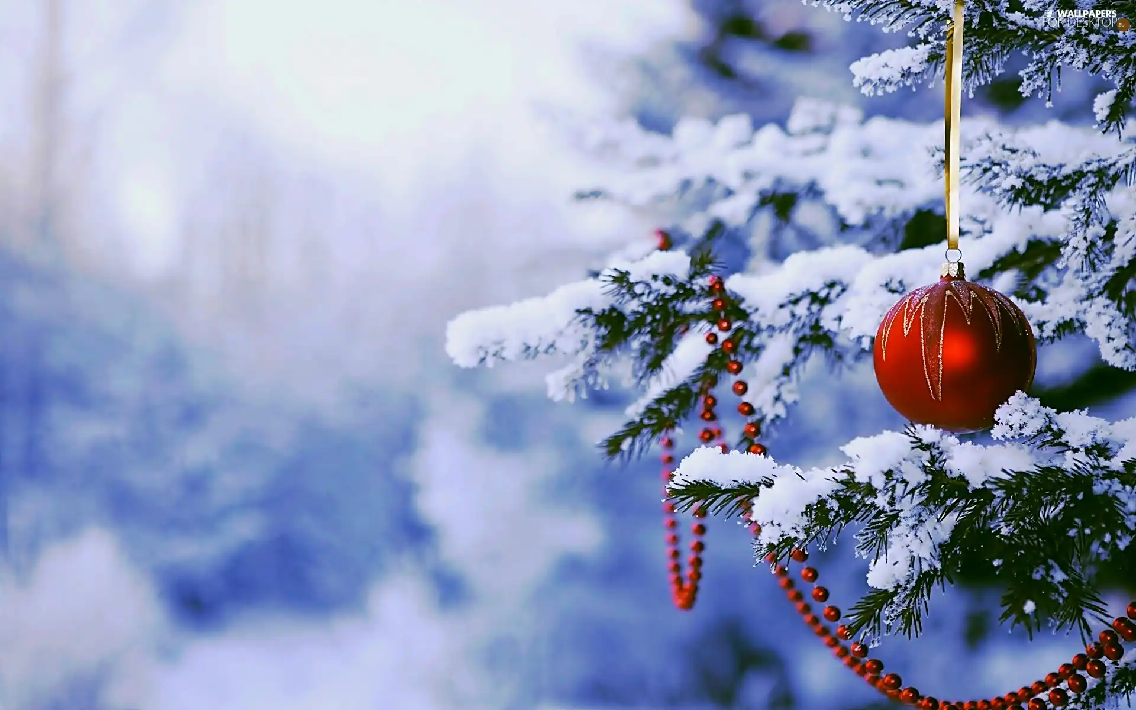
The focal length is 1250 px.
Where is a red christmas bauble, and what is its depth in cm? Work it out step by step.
Location: (953, 355)
Edge pixels: (876, 373), (1033, 335)
Size in pixels = √((1033 - 876)² + (373 - 335)²) = 162 px
Real size ≈ 7.0 cm
Depth = focal length · real size / size in pixels = 1250 · 7.0 / 162 = 54.0 cm
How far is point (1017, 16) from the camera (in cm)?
56.1
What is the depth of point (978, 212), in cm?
75.2
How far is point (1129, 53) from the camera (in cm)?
55.2
